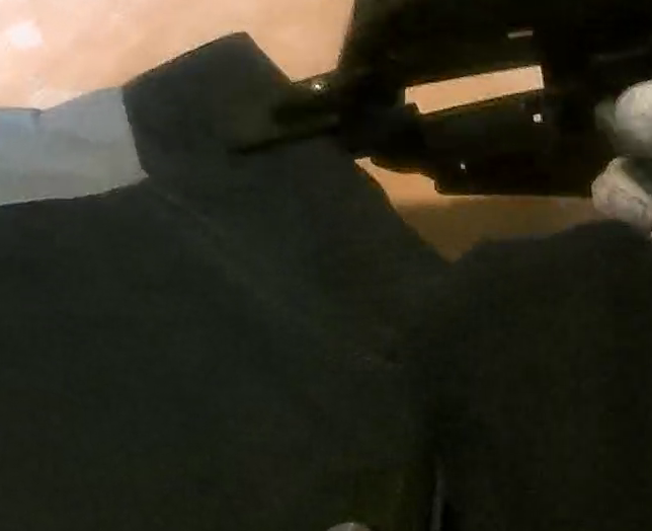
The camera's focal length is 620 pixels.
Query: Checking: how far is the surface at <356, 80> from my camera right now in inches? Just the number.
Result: 7
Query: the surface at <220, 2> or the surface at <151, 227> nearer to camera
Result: surface at <151, 227>
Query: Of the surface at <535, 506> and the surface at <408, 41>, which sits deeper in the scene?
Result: surface at <408, 41>
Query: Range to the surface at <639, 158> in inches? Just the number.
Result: 5
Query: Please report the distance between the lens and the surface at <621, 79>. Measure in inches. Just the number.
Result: 5
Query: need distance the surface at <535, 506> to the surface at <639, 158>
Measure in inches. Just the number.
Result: 3
